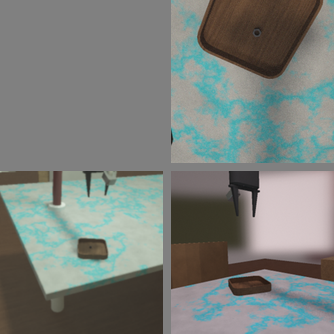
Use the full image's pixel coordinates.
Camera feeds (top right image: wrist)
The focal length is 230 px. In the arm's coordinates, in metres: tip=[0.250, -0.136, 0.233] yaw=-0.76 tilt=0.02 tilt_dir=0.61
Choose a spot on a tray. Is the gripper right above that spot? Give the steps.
Tray: pixel (264, 13)
Spot straight below the gripper: (260, 14)
Error right in the picture ≈ 0.005 m
Error up in the picture ≈ 0.002 m
Picture right, in the arm's axes = (cos(yaw), sin(yaw)) = (cos(-0.76), sin(-0.76)) = (0.725, -0.689)
Picture up, in the arm's axes = (-sin(yaw), cos(yaw)) = (0.689, 0.725)
Move = error right × picture right + error up × picture up = 0.005 × (0.725, -0.689) + 0.002 × (0.689, 0.725) = (0.005, -0.002) m
New position = tip + move = (0.250, -0.136) + (0.005, -0.002) = (0.255, -0.138) m
Length of the move = √(0.005² + (-0.002)²) = 0.005 m
Lined up (within 0.02 m)? 0.005 < 0.02, so yes
